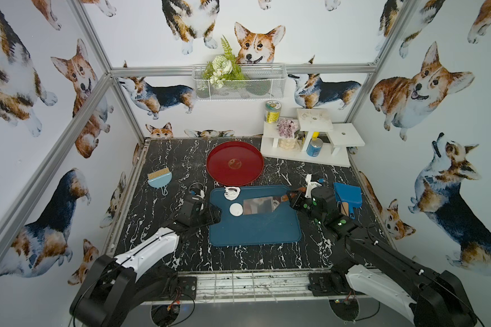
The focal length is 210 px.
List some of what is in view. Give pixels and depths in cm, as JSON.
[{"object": "purple flower pot", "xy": [288, 129], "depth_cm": 96.7}, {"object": "artificial green white plant", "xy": [222, 68], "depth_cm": 80.7}, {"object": "blue bottle yellow cap", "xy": [314, 147], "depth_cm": 108.0}, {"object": "white tiered shelf stand", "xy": [313, 137], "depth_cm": 108.9}, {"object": "round red tray", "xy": [234, 163], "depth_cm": 111.9}, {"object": "yellow green can", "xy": [272, 108], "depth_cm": 102.5}]
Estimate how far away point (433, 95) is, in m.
0.715
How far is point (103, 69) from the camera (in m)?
0.903
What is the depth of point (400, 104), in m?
0.852
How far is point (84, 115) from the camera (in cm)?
73.8
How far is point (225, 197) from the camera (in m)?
0.978
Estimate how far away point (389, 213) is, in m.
0.920
